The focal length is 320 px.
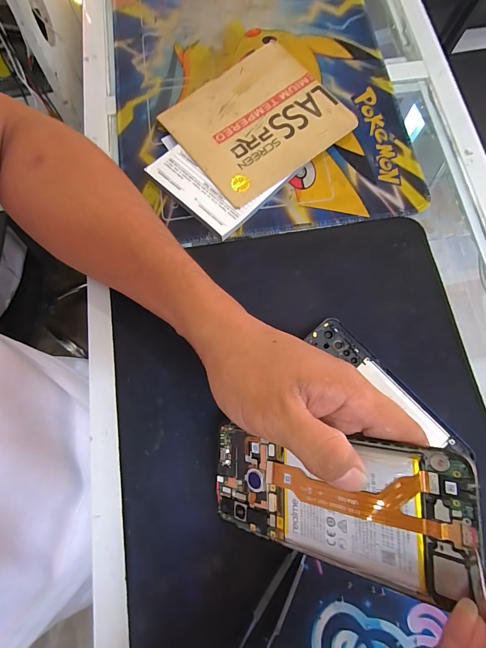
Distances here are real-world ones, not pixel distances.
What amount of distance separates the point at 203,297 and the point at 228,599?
0.216 metres

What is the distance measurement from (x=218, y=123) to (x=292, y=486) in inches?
12.89

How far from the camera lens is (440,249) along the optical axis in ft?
1.738

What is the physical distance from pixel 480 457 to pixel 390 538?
0.148 m

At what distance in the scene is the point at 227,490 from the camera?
0.223m

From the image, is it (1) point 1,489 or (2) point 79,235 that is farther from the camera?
(2) point 79,235

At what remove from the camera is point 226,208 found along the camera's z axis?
295 millimetres

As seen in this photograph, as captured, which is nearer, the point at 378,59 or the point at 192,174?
the point at 192,174

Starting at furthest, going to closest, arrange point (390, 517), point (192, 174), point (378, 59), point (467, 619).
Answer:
point (378, 59), point (192, 174), point (390, 517), point (467, 619)

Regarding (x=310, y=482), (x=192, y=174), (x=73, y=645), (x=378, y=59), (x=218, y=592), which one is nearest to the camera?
(x=310, y=482)

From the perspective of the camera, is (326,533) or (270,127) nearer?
(326,533)

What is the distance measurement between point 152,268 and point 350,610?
0.277 m

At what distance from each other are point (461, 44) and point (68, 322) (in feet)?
6.492

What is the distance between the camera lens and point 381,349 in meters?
0.283

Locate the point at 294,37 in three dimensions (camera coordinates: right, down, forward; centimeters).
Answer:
(5.8, -32.4, 35.7)

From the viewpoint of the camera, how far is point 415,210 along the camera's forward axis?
1.006ft

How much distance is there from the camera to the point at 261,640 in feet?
0.707

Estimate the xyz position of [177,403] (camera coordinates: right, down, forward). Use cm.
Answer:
(-5.5, 6.6, 26.1)

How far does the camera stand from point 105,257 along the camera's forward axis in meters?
0.235

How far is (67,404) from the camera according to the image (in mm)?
273

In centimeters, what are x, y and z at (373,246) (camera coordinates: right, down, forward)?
(12.3, -7.3, 29.6)

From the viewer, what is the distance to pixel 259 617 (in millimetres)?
219

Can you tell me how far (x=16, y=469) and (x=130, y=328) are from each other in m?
0.123
